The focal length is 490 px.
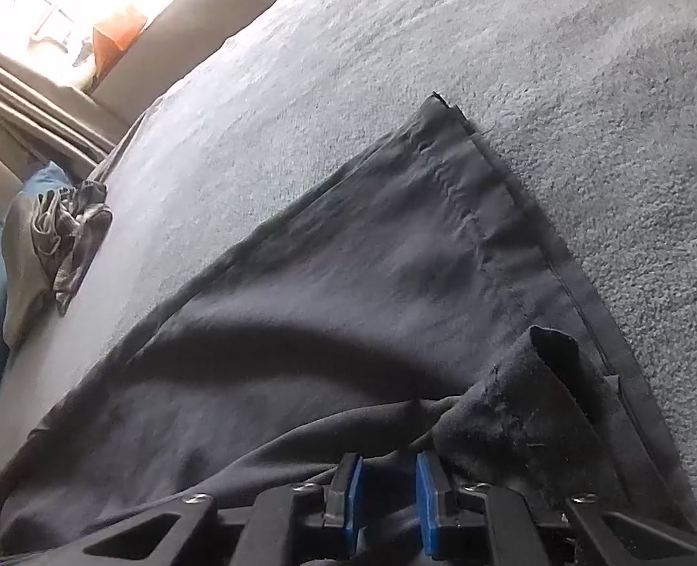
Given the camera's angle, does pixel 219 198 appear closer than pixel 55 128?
Yes

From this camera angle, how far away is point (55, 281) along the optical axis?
1.997 feet

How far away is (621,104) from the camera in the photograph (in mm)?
163

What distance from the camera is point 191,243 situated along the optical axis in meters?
0.341

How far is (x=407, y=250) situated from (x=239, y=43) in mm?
663

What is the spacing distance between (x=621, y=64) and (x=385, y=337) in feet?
0.503

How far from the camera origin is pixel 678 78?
15.1 centimetres

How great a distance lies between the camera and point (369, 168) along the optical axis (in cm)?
23.7

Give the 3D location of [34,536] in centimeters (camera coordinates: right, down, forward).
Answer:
(-21.3, 15.5, 24.8)

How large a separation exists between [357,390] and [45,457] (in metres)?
0.291

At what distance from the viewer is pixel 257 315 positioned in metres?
0.205

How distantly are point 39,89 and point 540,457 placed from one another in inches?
75.72

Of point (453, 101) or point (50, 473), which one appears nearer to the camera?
point (453, 101)

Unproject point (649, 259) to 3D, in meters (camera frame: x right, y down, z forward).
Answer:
(0.086, -0.010, 0.125)

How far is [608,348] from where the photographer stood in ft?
0.390

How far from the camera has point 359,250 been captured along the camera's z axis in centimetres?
20.7

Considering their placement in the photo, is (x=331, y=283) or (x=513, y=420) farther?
(x=331, y=283)

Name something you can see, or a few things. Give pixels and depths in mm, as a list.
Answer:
- garment (330,303): 187 mm
